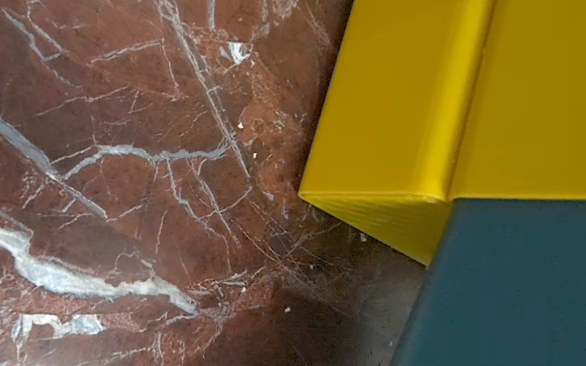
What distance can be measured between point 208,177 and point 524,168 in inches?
4.52

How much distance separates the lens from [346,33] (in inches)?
10.15

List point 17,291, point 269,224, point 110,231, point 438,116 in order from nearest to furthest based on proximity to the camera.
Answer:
point 17,291
point 110,231
point 438,116
point 269,224

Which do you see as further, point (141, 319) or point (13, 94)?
point (141, 319)

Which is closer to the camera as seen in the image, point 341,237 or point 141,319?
point 141,319

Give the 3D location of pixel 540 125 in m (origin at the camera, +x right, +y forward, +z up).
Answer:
(0.074, 0.177, 0.017)

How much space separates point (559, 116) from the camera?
17.4cm

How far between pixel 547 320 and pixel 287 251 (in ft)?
0.370

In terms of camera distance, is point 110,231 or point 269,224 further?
point 269,224

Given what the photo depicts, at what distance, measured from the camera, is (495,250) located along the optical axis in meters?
0.175

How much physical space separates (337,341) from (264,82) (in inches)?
5.44

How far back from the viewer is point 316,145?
0.242 m

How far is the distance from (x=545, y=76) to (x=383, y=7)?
0.085m

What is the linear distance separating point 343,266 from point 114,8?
17.5cm

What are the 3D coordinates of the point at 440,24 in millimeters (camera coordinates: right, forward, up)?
(54, 210, 59)

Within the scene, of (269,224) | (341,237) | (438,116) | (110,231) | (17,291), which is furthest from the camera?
(341,237)

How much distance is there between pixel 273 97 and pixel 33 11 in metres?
0.121

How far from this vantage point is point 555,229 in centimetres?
16.6

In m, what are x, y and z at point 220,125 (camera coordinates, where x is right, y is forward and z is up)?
(-0.035, 0.215, 0.025)

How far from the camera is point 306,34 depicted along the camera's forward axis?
0.830ft

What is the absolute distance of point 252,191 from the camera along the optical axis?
8.97 inches

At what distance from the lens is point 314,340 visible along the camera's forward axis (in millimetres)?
256

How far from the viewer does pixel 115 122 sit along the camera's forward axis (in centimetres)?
17.9
